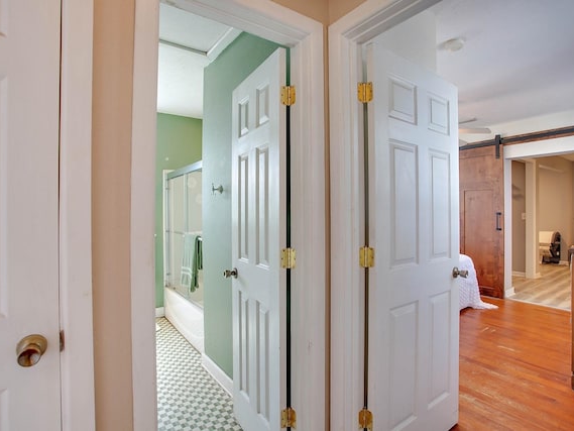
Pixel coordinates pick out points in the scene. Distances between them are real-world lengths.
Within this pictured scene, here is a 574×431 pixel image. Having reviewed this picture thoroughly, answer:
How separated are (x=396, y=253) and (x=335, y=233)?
0.33m

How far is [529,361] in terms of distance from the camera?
2636 mm

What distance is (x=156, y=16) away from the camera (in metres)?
0.95

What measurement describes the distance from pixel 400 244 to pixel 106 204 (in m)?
1.21

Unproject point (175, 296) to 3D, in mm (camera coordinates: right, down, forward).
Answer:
(-1289, 928, 3524)

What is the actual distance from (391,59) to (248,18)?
2.28 ft

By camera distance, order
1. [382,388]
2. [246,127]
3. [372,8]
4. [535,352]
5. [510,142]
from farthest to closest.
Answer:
[510,142], [535,352], [246,127], [382,388], [372,8]

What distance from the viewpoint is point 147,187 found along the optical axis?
0.91 metres

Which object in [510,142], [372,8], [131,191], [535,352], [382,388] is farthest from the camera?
[510,142]

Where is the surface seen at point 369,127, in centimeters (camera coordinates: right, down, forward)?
(36, -38, 134)

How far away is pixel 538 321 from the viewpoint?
3589mm

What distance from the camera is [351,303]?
1315mm

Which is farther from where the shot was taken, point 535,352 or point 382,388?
point 535,352

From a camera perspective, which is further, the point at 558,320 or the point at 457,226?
the point at 558,320

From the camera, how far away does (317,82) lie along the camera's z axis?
52.1 inches

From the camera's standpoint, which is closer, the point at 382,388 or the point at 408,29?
the point at 382,388

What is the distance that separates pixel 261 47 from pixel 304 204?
107 centimetres

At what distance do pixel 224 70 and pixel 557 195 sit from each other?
8158mm

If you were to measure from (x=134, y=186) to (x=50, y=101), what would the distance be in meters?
0.29

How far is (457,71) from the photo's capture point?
3.05 metres

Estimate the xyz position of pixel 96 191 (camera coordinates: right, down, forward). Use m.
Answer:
(-0.53, -0.07, 0.85)

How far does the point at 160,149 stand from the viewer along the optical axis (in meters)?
3.87

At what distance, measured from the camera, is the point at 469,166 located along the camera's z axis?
486 centimetres
